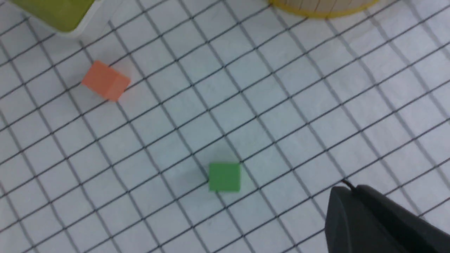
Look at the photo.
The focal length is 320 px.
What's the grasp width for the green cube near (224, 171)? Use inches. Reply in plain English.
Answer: The physical width of the green cube near (224, 171) comes out to 1.4 inches.
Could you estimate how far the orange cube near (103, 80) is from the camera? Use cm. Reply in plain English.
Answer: From the lens, the orange cube near (103, 80) is about 38.4 centimetres away.
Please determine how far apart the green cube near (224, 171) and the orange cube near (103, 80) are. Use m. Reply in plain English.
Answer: As the crow flies, the green cube near (224, 171) to the orange cube near (103, 80) is 0.182 metres.
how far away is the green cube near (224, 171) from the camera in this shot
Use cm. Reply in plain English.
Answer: The camera sees the green cube near (224, 171) at a depth of 36.1 centimetres.
